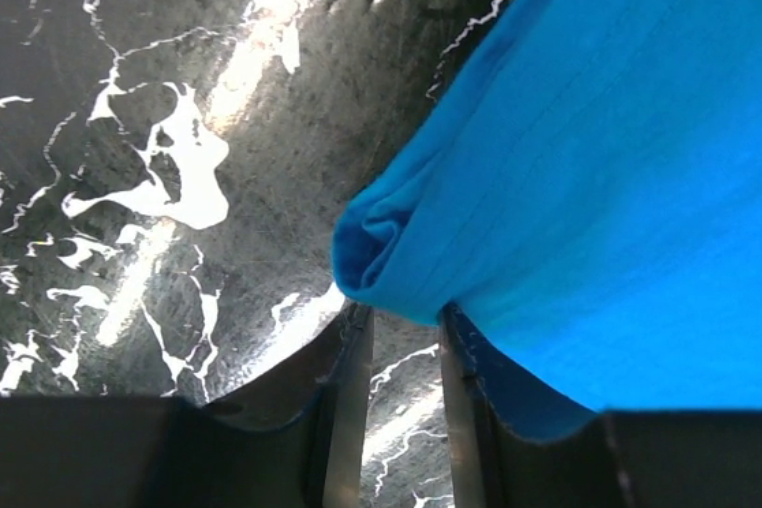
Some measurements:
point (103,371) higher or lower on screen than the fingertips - lower
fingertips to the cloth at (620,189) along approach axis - 0.8 centimeters
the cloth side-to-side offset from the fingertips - right by 5.0 centimeters
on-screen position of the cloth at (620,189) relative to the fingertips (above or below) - above
